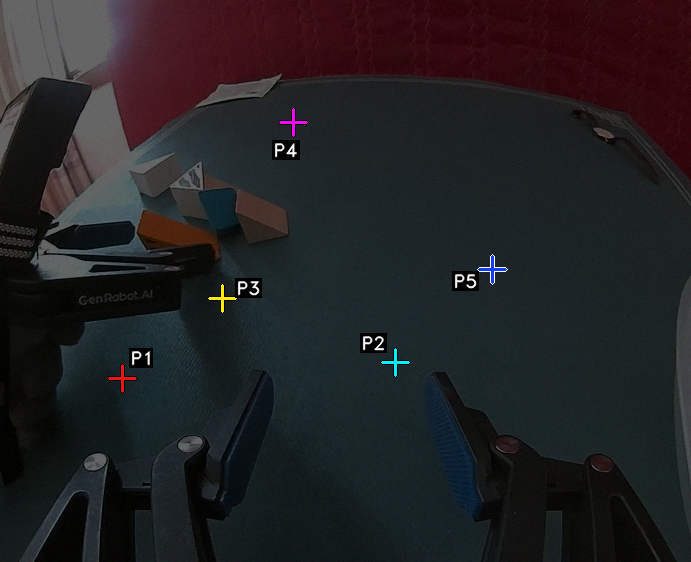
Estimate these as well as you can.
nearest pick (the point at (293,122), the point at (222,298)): The point at (222,298)
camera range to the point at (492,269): 183 mm
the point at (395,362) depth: 150 mm
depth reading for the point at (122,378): 156 mm
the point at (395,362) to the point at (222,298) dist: 106 mm
